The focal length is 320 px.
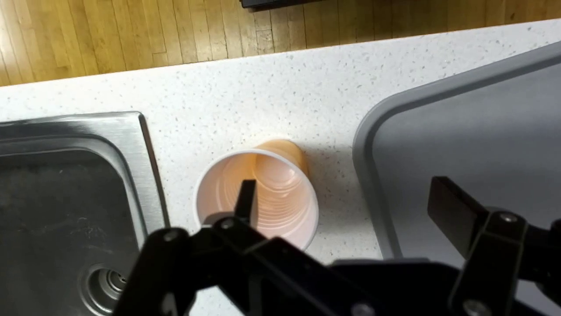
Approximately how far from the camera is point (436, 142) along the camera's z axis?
313mm

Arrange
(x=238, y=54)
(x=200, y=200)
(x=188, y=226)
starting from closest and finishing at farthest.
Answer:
(x=200, y=200) < (x=188, y=226) < (x=238, y=54)

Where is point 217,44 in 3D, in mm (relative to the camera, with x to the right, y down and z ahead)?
(-246, -405, 1186)

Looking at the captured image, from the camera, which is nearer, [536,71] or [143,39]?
[536,71]

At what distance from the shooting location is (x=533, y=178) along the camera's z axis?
1.011ft

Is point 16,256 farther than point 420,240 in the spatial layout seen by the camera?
Yes

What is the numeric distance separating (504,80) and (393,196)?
14.7cm

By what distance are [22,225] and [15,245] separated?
0.040 meters

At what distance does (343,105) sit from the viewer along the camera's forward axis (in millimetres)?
320

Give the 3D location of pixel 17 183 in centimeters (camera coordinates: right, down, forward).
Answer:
(-44.8, 4.9, 53.9)

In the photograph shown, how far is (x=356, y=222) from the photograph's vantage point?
0.347 m

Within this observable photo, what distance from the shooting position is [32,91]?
363 mm

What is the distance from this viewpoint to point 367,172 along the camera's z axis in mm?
317

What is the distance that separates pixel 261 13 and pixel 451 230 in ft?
3.751

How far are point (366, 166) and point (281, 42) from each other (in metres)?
0.942

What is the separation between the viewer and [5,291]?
568 mm

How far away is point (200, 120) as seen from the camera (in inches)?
13.53

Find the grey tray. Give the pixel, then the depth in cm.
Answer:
[438,132], 31.1 cm
